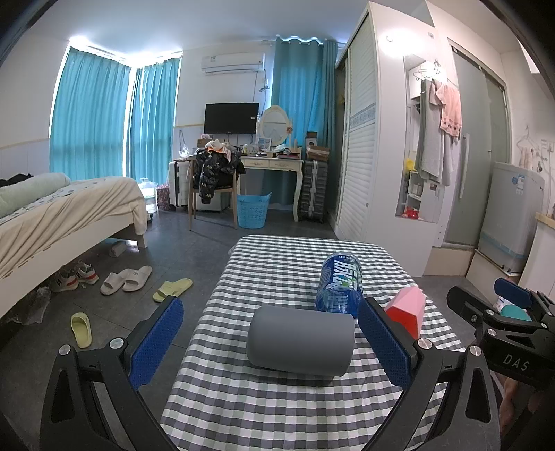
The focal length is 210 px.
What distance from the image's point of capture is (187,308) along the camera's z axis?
3.253ft

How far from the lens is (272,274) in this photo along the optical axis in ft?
1.301

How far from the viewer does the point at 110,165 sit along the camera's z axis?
2.506 meters

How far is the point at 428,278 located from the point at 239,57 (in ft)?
10.816

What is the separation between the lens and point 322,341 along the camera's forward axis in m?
0.175

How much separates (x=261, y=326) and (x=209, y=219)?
228.6 cm

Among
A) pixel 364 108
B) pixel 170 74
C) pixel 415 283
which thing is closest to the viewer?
pixel 415 283

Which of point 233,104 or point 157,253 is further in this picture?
point 233,104

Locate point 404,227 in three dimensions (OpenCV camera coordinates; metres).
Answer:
(0.907, -0.069, 1.234)

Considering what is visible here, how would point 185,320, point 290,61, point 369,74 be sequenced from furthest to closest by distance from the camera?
point 290,61
point 369,74
point 185,320

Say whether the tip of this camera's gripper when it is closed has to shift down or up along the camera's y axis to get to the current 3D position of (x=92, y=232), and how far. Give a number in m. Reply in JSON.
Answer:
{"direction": "up", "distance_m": 0.066}

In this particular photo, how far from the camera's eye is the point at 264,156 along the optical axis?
2300mm

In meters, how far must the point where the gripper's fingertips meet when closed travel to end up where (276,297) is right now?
0.212

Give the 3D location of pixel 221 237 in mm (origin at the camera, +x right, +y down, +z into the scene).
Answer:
(-432, -2, 1884)

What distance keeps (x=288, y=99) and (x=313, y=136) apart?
0.614 meters

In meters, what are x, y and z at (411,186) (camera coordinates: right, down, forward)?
(0.937, -0.338, 1.159)

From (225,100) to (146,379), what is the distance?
3.095 meters

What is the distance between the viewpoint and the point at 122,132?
2.560m

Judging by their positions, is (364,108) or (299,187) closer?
(364,108)

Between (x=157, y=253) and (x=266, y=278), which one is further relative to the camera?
(x=157, y=253)

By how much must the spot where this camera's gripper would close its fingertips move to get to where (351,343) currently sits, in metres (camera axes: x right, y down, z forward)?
(0.076, 0.063, 0.040)

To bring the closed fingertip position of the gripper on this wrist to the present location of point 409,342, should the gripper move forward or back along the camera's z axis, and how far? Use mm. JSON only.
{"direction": "back", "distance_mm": 67}

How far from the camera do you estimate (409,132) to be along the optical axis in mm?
1029

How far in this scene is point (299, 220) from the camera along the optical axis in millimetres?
2493

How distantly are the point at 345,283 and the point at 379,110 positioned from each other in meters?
1.235

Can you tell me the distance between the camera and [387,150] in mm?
1073

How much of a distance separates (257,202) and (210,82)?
2011 mm
